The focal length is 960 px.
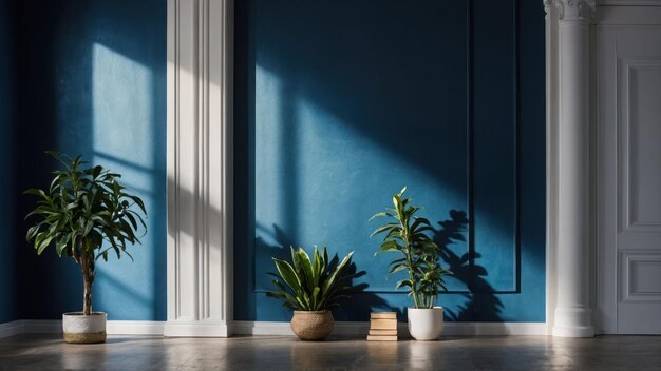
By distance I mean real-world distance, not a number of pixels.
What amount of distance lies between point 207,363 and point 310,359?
627 mm

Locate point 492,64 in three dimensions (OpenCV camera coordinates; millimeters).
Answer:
(1199, -894, 7129)

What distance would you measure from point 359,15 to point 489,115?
1.22m

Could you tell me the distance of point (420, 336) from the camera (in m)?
6.75

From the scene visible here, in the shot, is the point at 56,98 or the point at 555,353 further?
the point at 56,98

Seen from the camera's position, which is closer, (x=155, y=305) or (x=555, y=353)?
(x=555, y=353)

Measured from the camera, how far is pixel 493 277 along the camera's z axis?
23.2 ft

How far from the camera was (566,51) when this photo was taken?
23.0 feet

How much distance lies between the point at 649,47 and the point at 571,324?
2.12m

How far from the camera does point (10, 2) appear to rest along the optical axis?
727 cm

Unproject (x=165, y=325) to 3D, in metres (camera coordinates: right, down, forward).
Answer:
(-1.21, 1.03, 7.07)

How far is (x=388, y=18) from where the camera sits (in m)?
7.17

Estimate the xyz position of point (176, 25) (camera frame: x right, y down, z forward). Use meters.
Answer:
(-1.14, -1.18, 7.14)

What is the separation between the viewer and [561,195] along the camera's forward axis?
22.9 feet

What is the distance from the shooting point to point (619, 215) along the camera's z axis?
708cm

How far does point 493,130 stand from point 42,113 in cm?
341

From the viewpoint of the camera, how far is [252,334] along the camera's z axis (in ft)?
23.4

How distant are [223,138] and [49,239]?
143cm

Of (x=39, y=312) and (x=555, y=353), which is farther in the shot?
(x=39, y=312)

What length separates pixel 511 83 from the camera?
7.13m

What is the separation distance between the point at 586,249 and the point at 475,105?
132 cm
